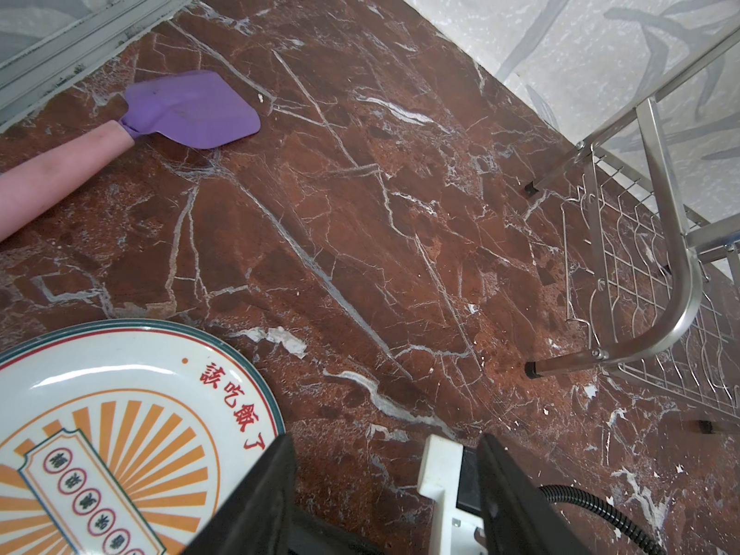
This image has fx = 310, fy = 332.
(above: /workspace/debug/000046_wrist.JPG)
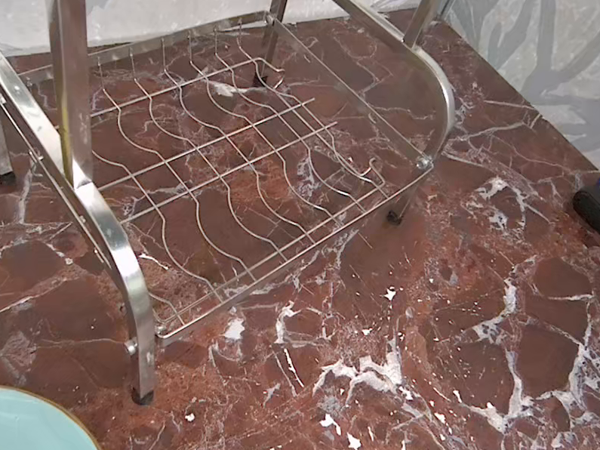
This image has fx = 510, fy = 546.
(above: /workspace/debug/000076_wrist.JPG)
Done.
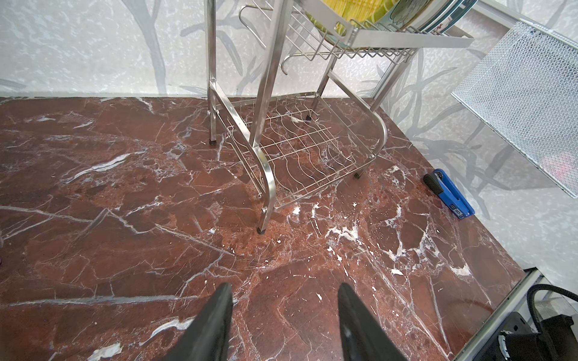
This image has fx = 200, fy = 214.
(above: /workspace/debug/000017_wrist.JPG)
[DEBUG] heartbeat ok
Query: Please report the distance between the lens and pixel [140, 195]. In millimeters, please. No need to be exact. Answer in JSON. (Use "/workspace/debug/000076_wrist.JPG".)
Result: {"answer_mm": 470}
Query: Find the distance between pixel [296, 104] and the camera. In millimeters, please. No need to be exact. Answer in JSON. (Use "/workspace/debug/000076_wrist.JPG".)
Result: {"answer_mm": 620}
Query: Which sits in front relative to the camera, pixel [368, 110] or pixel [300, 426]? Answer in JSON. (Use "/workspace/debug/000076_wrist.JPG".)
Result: {"answer": "pixel [300, 426]"}
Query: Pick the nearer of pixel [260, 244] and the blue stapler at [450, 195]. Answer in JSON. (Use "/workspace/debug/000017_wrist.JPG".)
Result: {"answer": "pixel [260, 244]"}
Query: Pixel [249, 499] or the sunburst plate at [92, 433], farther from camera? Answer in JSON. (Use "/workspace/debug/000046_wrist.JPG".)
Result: {"answer": "sunburst plate at [92, 433]"}
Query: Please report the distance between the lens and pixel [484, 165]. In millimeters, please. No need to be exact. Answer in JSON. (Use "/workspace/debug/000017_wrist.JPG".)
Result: {"answer_mm": 629}
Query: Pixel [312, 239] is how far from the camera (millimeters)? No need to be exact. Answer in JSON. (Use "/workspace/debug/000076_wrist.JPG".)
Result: {"answer_mm": 502}
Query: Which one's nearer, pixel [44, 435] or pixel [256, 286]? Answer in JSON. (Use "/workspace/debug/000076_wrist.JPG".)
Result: {"answer": "pixel [44, 435]"}
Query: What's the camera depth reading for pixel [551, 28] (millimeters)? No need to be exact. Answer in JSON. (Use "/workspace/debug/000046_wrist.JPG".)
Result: {"answer_mm": 427}
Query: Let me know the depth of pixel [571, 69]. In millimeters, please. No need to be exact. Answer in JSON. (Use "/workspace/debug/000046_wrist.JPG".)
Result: {"answer_mm": 452}
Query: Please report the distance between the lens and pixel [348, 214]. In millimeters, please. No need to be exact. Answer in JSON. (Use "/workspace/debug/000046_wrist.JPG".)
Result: {"answer_mm": 297}
